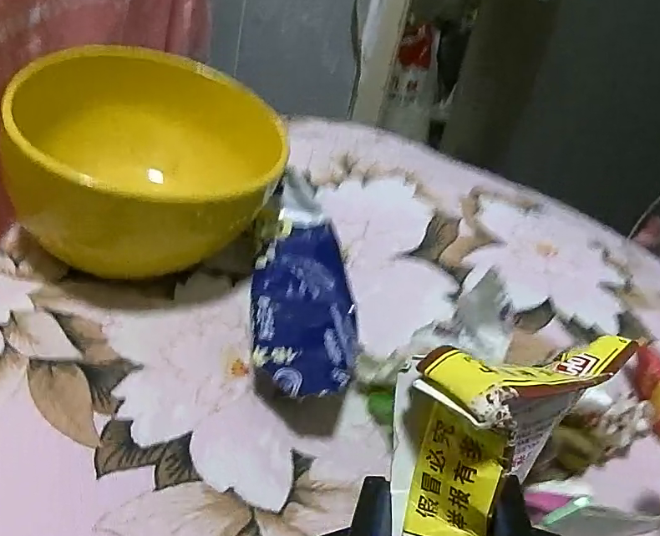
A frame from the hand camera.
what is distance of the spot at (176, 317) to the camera 0.210 meters
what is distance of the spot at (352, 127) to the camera 0.380 meters
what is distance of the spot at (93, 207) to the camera 0.172 meters
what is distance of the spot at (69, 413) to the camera 0.155 meters
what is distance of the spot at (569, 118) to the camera 1.025 meters
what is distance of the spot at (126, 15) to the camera 0.326 meters
